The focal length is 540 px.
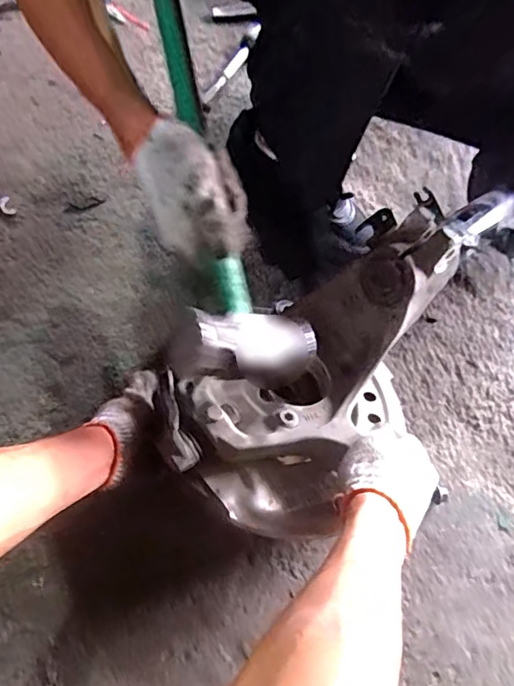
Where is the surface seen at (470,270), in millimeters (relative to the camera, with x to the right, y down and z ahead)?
(282, -80, 804)

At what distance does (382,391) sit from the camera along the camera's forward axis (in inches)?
25.89

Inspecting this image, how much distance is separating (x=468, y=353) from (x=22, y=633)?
648 mm

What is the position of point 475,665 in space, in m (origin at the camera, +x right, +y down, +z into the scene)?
(0.238, 0.361, 0.556)

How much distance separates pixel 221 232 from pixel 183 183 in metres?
0.05

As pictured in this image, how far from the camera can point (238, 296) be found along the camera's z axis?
0.46 m

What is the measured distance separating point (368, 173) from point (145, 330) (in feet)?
1.34

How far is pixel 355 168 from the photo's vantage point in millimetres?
874

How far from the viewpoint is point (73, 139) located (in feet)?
2.73

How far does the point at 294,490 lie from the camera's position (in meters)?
0.54

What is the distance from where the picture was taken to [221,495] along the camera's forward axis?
0.52 meters

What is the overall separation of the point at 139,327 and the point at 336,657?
1.750 ft

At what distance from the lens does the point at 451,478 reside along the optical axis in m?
0.66

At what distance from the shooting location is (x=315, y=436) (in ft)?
1.75

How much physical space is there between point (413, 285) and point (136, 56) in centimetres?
64.6

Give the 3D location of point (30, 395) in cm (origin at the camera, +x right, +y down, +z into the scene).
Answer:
(-29.1, 7.4, 65.3)

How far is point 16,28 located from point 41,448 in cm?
77.9

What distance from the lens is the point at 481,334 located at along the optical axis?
2.511ft
